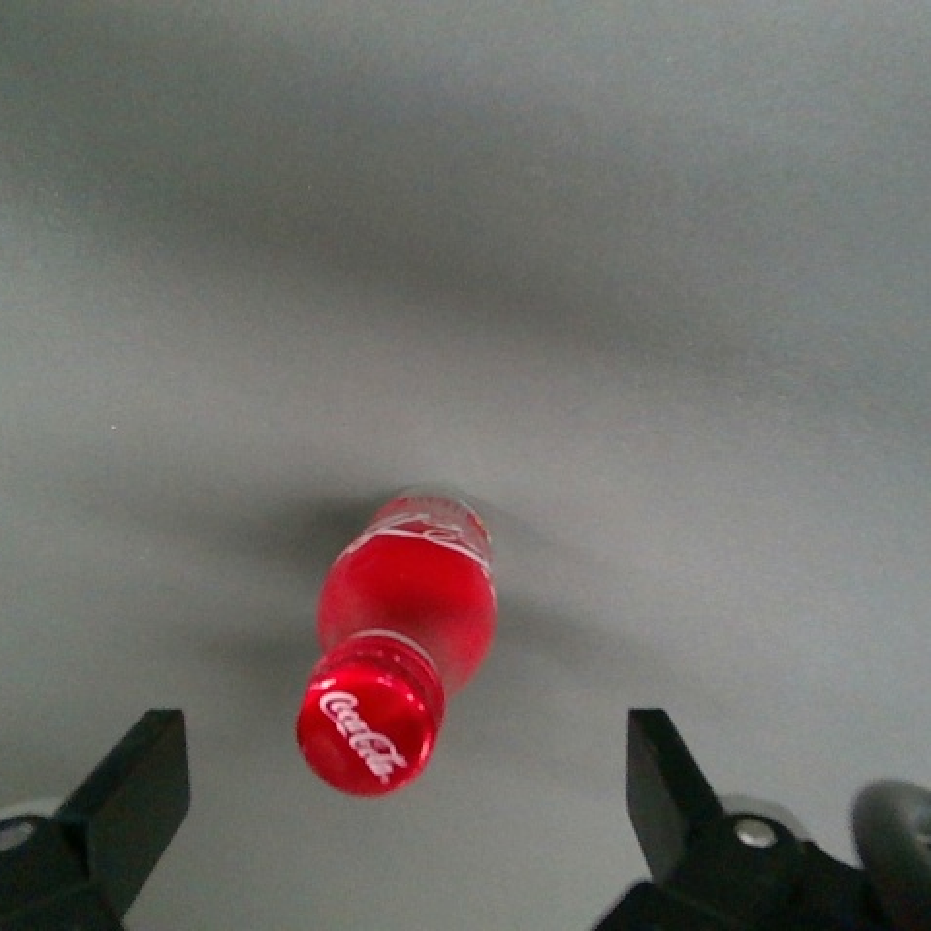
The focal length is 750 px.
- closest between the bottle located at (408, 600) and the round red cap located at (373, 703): round red cap
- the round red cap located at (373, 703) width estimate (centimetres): 2.5
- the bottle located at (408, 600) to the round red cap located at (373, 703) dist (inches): 1.8
